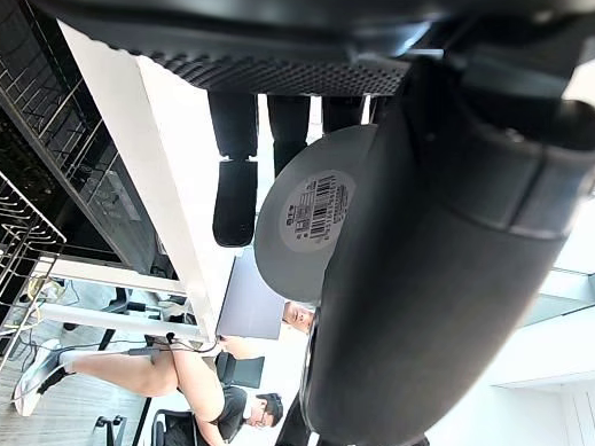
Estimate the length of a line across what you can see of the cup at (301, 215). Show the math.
Real size ≈ 6.0 cm
Endpoints: (276, 293), (329, 133)
Size in pixels = √((329 - 276)² + (293 - 133)²) = 169 px
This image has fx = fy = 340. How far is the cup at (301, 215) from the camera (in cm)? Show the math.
Distance from the camera = focal length × real size / size in pixels = 340 × 6.0 / 169 = 12.1 cm
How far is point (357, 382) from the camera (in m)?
0.065
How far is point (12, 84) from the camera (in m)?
0.297
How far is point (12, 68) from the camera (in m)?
0.285
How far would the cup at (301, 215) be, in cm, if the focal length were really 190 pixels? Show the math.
Distance from the camera = focal length × real size / size in pixels = 190 × 6.0 / 169 = 6.7 cm
